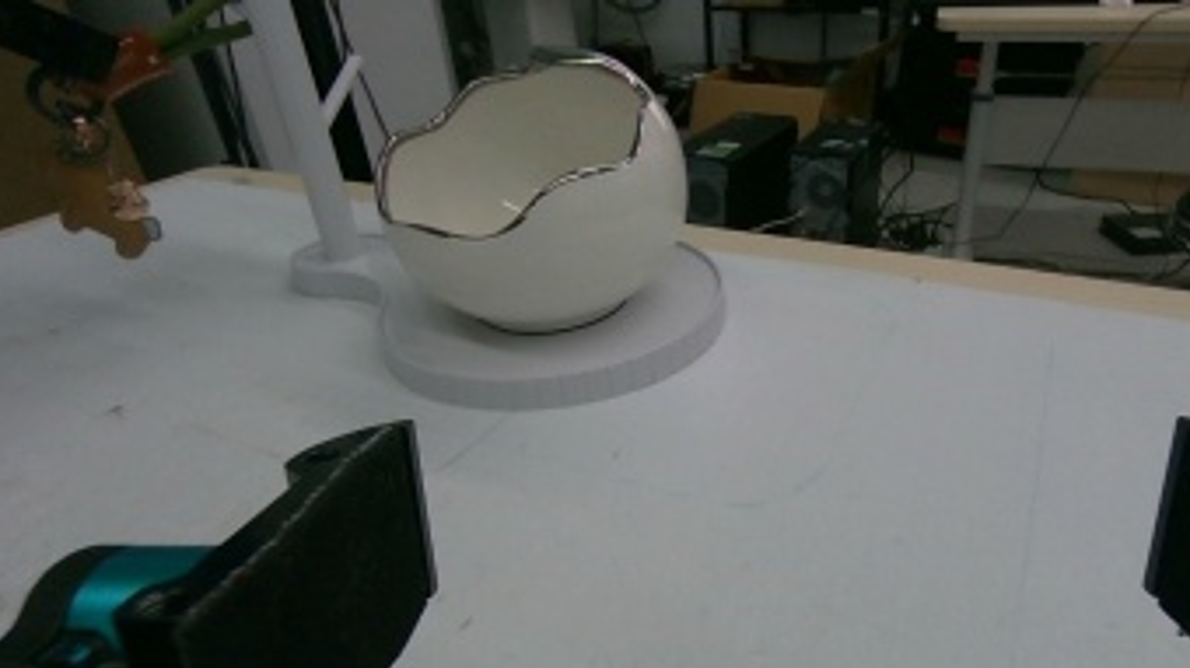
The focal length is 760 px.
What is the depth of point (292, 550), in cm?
6.4
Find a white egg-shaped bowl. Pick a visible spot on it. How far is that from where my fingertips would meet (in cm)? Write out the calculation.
Where the fingertips would meet: at (767, 462), depth ≈ 11.2 cm
White egg-shaped bowl: at (554, 113), depth ≈ 36.3 cm
Ahead = object depth - fingertip depth = 36.3 - 11.2 = 25.1 cm
Right of the fingertips ≈ -8.2 cm
Down from the fingertips ≈ -15.2 cm
Total distance = √(ahead² + right² + down²) = √(25.1² + (-8.2)² + (-15.2)²) = 30.5 cm
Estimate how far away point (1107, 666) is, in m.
0.202
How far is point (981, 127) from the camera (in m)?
1.622
